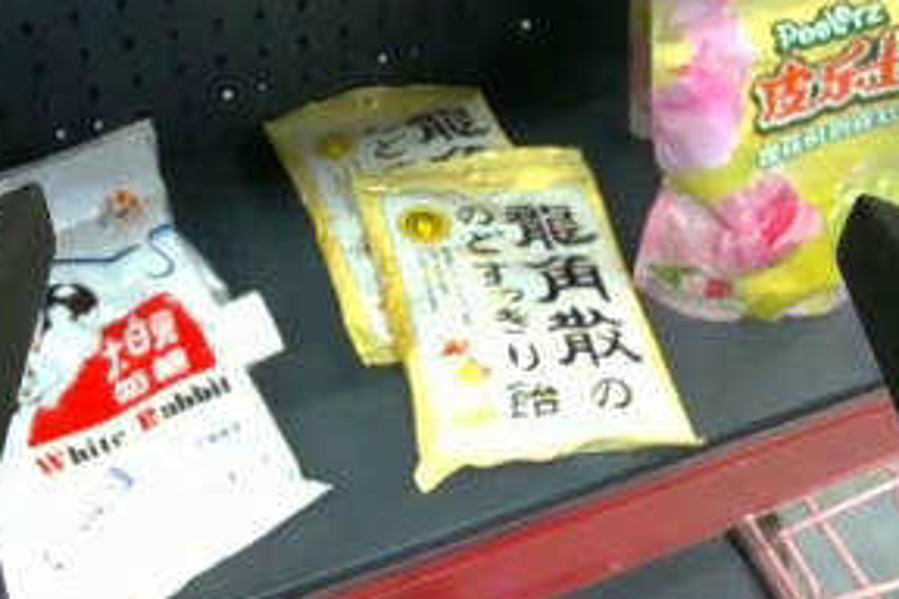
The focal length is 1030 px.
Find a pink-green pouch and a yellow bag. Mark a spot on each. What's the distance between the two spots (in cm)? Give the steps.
Pink-green pouch: at (800, 38), depth ≈ 43.7 cm
Yellow bag: at (535, 304), depth ≈ 49.4 cm
Difference in the image plane ≈ 15.6 cm
Depth difference = 49.4 - 43.7 = 5.7 cm
Total distance = sqrt(difference in the image plane^2 + depth difference^2) = sqrt(15.6^2 + 5.7^2) = 16.6 cm
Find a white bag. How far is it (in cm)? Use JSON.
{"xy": [113, 397], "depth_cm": 43.6}
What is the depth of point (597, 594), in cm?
82.4
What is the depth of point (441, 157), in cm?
56.5
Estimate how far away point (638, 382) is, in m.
0.477
